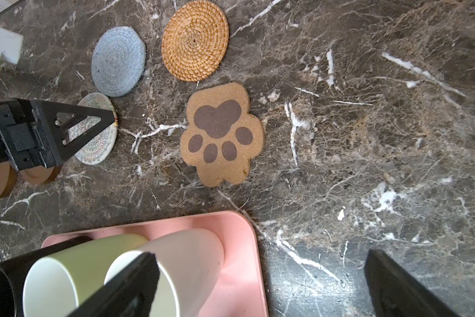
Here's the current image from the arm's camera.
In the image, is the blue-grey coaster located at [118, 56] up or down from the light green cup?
Up.

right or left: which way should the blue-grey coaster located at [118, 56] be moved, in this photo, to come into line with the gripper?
Right.

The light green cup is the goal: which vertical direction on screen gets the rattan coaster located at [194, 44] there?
Down.

